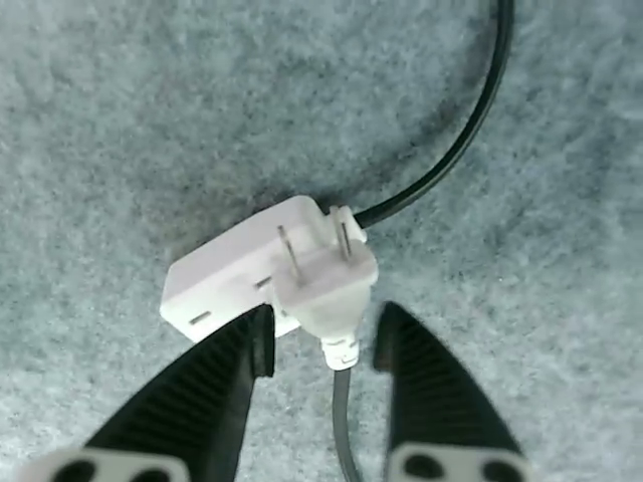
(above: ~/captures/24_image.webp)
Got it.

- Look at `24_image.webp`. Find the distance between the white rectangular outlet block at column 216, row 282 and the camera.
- 13.6 centimetres
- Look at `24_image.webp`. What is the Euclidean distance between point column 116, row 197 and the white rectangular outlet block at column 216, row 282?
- 4.2 centimetres
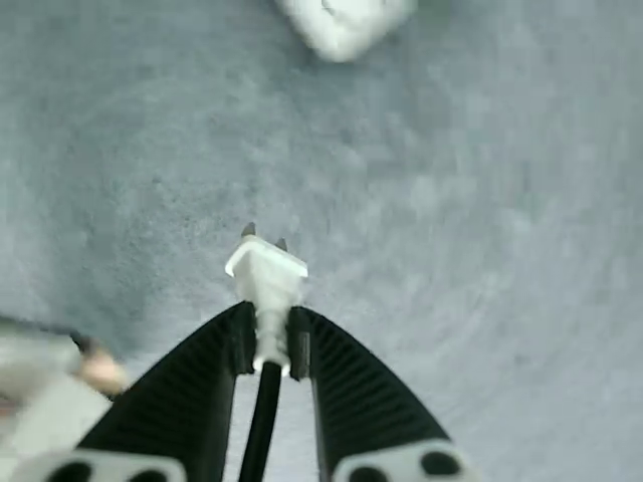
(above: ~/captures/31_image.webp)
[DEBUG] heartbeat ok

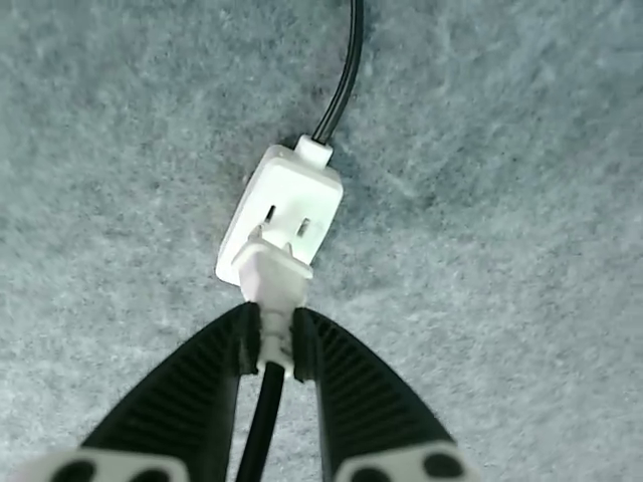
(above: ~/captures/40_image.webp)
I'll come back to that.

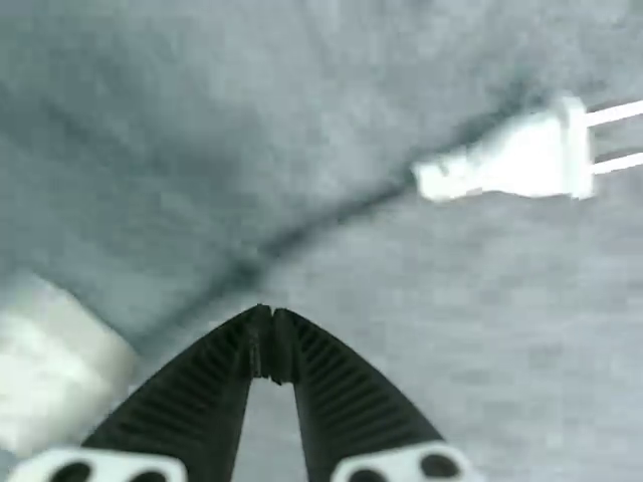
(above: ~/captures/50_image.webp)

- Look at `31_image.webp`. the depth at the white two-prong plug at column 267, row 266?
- 14.0 centimetres
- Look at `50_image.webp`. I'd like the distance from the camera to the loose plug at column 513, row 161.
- 11.7 centimetres
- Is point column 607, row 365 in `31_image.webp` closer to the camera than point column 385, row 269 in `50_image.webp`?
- No
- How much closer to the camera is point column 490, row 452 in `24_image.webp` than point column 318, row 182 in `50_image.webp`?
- 4.9 centimetres
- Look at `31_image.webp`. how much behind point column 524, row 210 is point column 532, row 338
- 3.2 centimetres
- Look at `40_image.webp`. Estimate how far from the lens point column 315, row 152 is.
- 16.3 centimetres
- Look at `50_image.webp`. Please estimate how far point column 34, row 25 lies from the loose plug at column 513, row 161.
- 13.2 centimetres
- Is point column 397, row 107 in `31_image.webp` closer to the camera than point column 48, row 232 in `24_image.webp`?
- No
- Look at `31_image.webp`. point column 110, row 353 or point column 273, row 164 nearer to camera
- Point column 273, row 164
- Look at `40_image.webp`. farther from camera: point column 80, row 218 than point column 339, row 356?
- Yes
